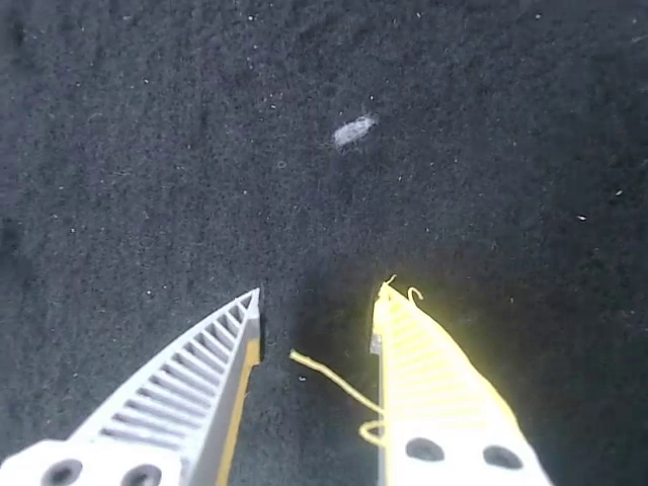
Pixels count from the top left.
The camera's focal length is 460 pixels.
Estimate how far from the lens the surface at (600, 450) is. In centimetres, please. 12.2 cm
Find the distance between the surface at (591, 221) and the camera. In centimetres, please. 13.0 cm
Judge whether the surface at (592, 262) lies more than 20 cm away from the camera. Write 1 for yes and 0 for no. 0
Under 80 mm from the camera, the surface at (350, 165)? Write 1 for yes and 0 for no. 0
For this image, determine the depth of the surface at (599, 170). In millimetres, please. 131 mm
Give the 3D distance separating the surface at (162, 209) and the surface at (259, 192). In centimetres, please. 3.3 cm
